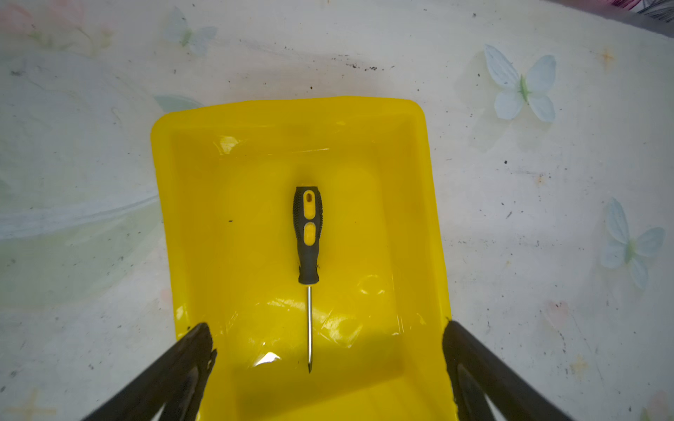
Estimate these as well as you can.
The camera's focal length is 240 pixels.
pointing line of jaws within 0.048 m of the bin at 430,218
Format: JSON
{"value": false}

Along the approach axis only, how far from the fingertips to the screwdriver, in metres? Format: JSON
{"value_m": 0.108}

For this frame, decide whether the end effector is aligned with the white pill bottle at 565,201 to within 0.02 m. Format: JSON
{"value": null}

